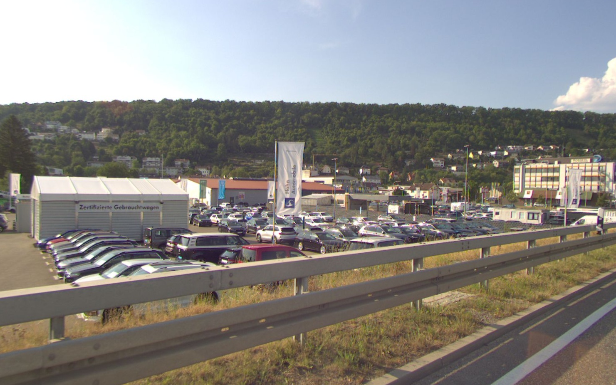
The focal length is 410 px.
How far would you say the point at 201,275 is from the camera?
13.3 m

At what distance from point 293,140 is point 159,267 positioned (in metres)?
12.2

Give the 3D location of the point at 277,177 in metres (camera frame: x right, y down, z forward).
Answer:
(-1.78, -0.82, 23.55)

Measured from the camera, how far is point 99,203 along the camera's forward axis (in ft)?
104

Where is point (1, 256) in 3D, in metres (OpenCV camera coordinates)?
(-19.18, 3.87, 24.34)

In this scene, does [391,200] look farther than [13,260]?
Yes

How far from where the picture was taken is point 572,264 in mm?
8928

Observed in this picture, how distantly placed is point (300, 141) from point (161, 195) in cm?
1695

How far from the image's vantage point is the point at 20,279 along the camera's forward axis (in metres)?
18.3

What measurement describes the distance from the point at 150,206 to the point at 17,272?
14.6 meters

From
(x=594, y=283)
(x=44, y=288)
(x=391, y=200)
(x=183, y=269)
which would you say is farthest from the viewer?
(x=391, y=200)

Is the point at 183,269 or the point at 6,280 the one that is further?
the point at 6,280

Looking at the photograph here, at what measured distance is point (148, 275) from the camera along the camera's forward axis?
40.4 feet

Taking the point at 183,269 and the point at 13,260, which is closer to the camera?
the point at 183,269

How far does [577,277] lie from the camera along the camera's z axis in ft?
25.2

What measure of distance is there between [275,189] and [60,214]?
59.9ft

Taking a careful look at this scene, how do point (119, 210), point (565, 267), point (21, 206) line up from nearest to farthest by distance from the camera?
point (565, 267) → point (119, 210) → point (21, 206)

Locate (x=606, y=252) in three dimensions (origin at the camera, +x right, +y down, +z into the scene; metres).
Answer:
(7.40, 1.44, 10.92)

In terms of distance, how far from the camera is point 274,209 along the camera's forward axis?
23284 mm

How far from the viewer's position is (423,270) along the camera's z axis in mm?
8005

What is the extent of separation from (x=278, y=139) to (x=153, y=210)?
54.0 feet

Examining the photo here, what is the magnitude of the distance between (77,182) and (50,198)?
4019 mm

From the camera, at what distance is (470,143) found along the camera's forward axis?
2076 inches
